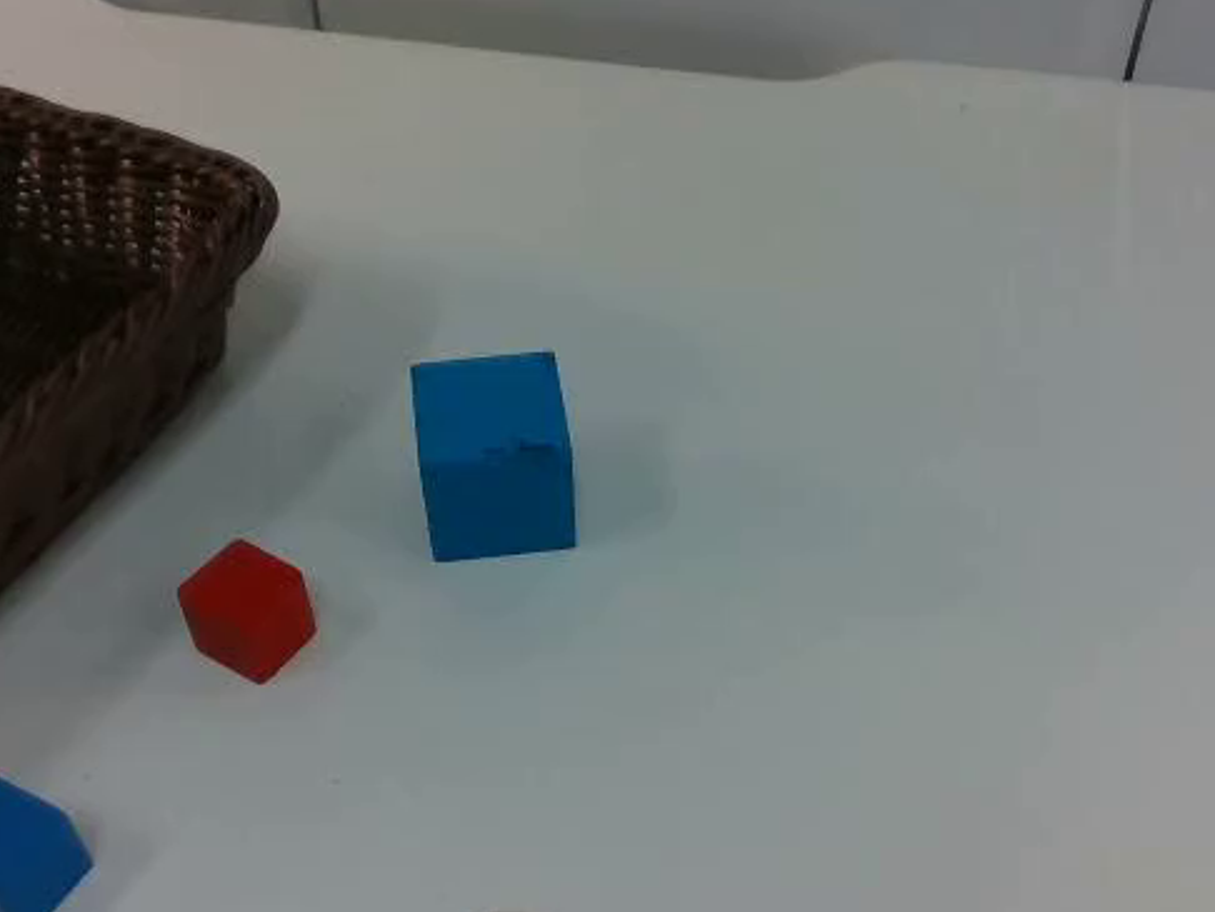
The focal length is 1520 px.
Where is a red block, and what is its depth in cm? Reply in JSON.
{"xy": [246, 603], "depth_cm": 47.2}
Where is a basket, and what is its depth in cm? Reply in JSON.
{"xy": [33, 261], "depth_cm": 60.7}
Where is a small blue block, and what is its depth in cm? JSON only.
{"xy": [6, 855], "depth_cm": 41.5}
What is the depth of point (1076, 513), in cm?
53.3
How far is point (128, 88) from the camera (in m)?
0.71
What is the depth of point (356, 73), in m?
0.72
